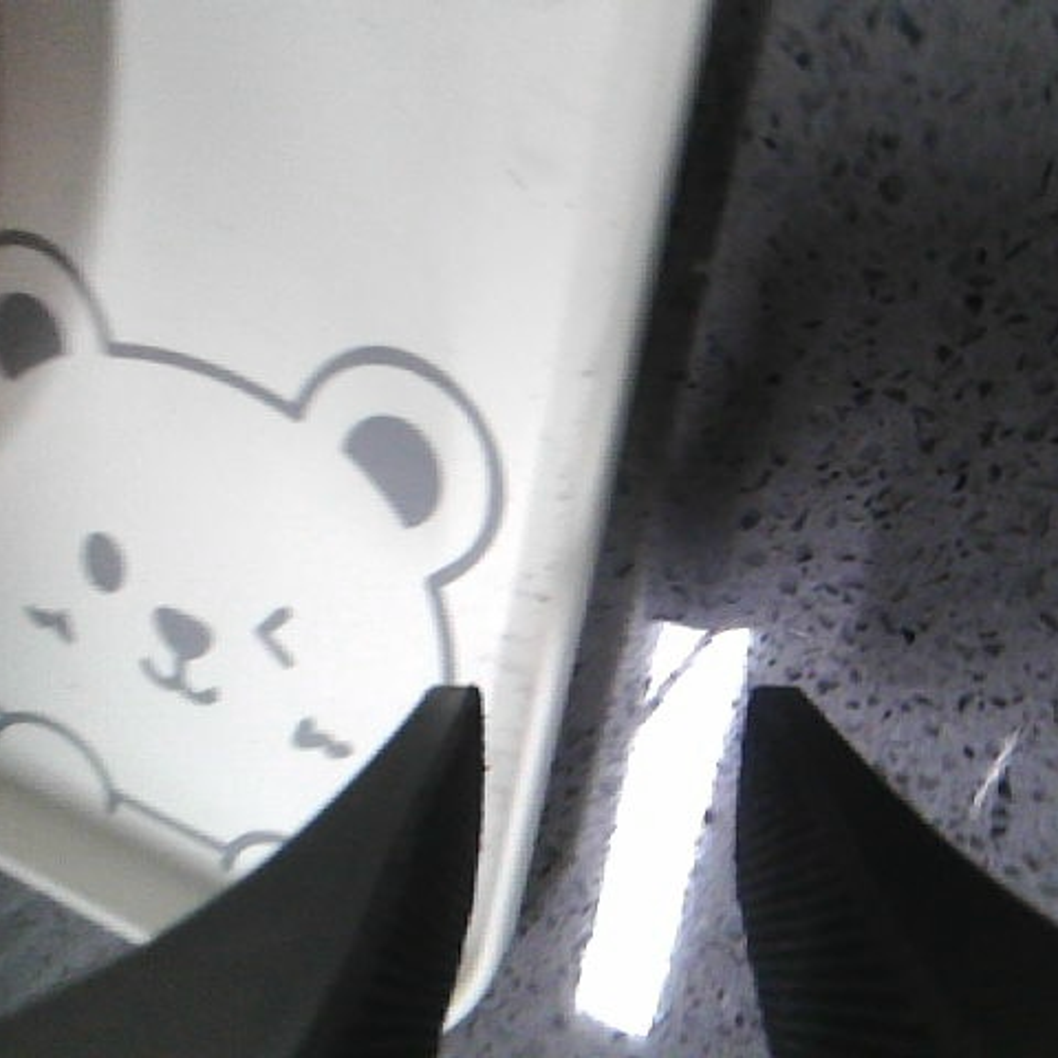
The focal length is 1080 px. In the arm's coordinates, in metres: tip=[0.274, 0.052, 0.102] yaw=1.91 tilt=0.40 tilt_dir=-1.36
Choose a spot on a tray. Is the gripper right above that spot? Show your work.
Tray: pixel (351, 265)
Spot straight below the gripper: (691, 662)
Gap right in the image ≈ -0.052 m
Gap up in the image ≈ 0.048 m
Image right, in the arm's axes = (cos(yaw), sin(yaw)) = (cos(1.91), sin(1.91)) = (-0.333, 0.943)
Image up, in the arm's axes = (-sin(yaw), cos(yaw)) = (-0.943, -0.333)
Move = gap right × image right + gap up × image up = -0.052 × (-0.333, 0.943) + 0.048 × (-0.943, -0.333) = (-0.028, -0.065) m
New position = tip + move = (0.274, 0.052) + (-0.028, -0.065) = (0.246, -0.013) m
Distance to move = √((-0.028)² + (-0.065)²) = 0.071 m
Lined up (within 0.02 m)? 0.071 ≥ 0.02, so no
